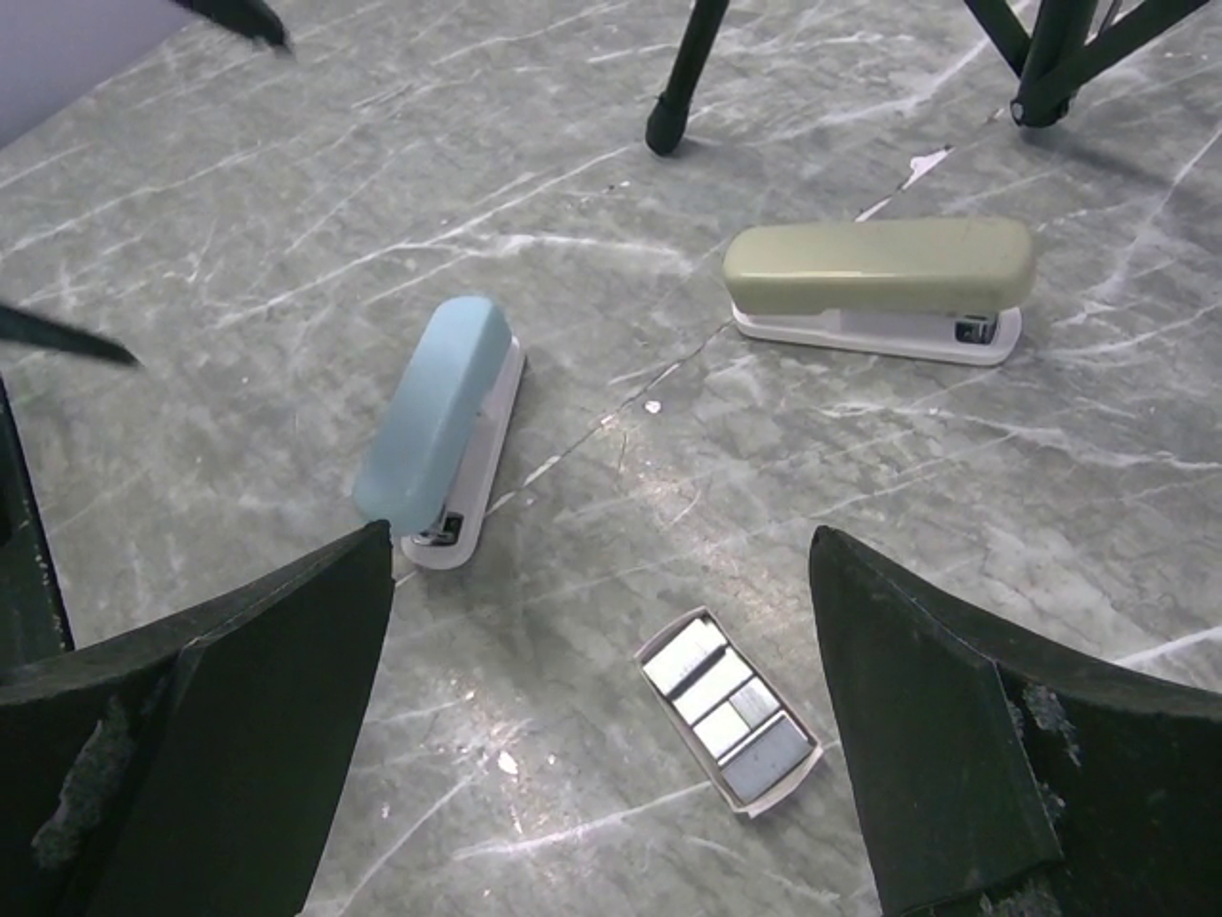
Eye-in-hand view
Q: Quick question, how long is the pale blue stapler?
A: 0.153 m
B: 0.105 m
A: B
